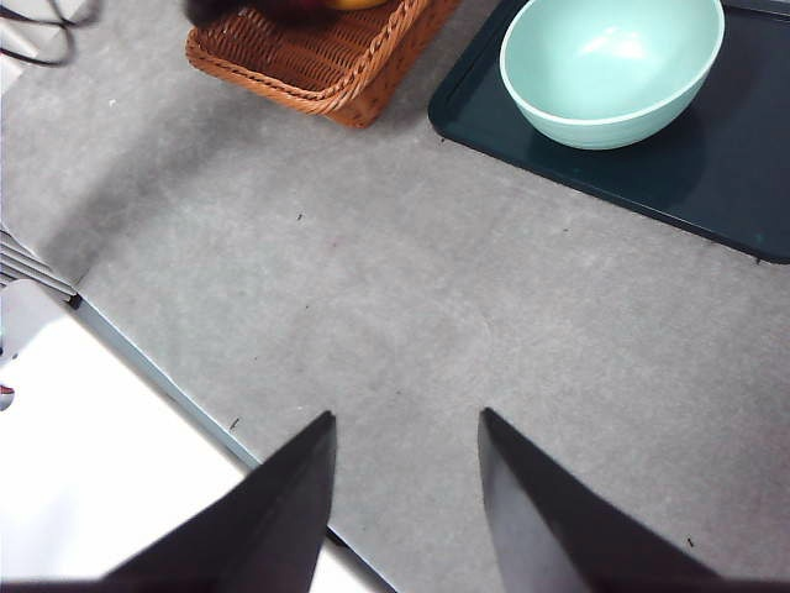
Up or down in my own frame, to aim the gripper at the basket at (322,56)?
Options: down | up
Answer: up
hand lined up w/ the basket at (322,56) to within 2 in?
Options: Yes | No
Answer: No
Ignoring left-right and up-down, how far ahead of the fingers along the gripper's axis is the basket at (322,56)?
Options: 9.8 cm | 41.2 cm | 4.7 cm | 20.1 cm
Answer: 41.2 cm
